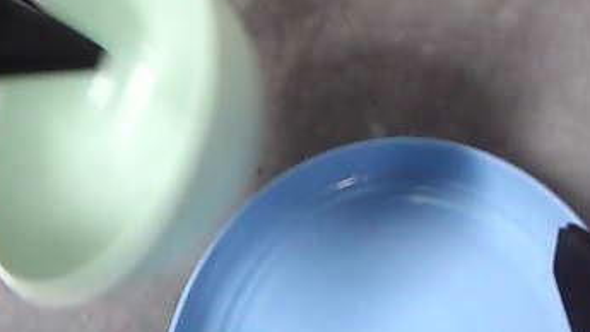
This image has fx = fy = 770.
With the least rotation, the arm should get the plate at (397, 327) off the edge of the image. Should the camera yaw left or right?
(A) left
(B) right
A
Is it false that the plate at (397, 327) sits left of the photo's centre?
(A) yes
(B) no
A
